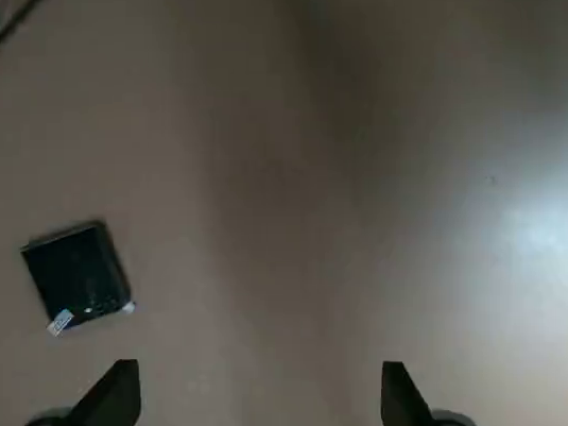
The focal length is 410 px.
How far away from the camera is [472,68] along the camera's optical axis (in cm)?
39.7

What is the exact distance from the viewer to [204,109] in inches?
15.04

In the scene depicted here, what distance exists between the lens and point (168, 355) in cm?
38.6

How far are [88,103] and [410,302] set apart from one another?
1.162ft

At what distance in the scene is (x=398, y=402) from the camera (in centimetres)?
11.2

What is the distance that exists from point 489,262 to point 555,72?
19.5 centimetres

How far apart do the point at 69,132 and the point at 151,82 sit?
0.286 ft

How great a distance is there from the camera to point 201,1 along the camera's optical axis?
0.38 m

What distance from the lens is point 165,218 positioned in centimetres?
38.4

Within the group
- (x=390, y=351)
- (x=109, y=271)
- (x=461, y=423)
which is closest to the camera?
(x=461, y=423)

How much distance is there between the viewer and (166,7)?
37.8 centimetres

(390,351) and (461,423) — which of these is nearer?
(461,423)

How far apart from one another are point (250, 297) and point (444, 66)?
287mm

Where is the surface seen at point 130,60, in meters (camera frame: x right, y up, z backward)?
(-0.139, 0.138, -0.378)

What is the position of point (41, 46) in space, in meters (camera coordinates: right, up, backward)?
(-0.216, 0.149, -0.373)

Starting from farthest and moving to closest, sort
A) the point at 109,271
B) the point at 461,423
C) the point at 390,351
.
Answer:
the point at 390,351 → the point at 109,271 → the point at 461,423

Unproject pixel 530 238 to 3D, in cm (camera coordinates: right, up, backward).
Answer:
(24.5, -2.6, -40.5)

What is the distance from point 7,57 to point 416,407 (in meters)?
0.43

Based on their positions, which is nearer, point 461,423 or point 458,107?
point 461,423

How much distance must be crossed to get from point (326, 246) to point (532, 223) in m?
0.21

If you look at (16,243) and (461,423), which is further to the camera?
(16,243)

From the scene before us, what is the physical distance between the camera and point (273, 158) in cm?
38.7

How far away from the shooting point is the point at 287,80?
38.5 cm
